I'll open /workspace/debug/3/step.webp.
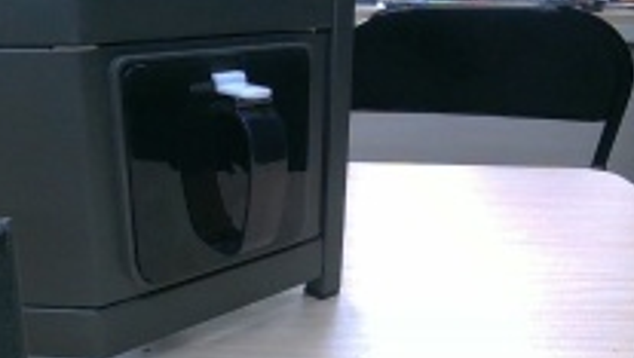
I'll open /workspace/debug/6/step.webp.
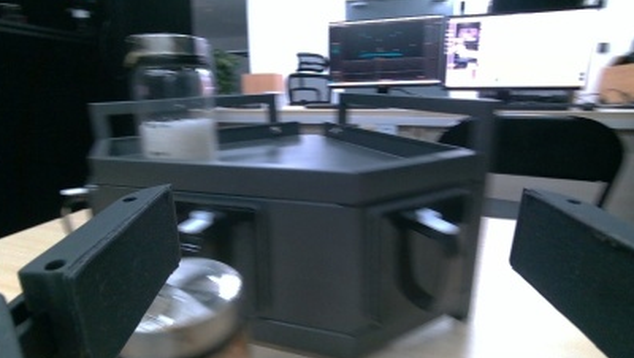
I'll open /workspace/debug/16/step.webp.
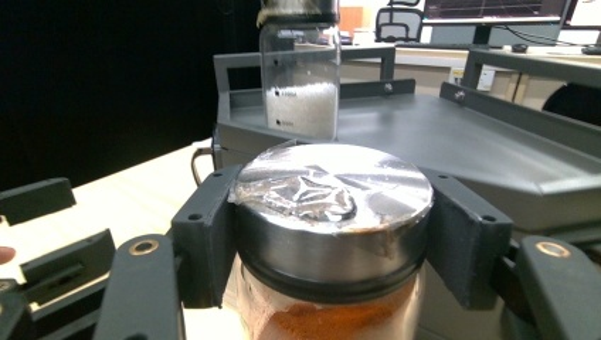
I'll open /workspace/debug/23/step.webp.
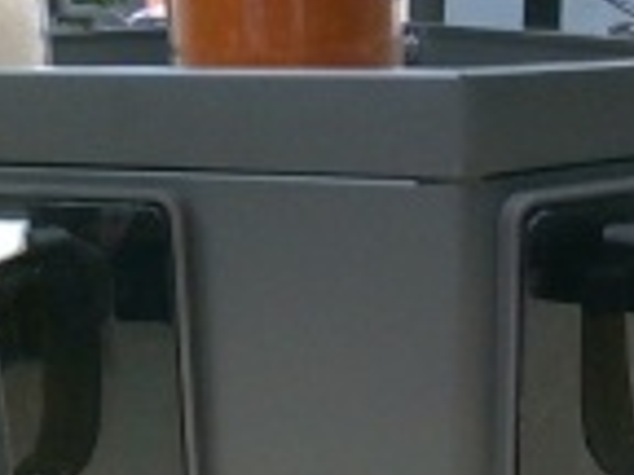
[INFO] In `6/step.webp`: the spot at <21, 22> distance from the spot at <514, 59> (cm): 204.1
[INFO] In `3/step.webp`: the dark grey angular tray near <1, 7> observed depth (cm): 17.6
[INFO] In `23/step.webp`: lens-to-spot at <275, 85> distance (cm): 17.1
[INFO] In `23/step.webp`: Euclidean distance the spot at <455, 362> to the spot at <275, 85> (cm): 5.8
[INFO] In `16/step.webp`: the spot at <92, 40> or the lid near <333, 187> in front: lid near <333, 187>
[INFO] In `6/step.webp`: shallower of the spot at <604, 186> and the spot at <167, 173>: spot at <167, 173>
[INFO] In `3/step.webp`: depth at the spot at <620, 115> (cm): 99.8
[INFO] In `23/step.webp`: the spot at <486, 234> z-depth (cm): 16.3
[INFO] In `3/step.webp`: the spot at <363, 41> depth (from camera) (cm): 107.0
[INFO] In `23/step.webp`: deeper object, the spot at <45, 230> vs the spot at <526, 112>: spot at <45, 230>
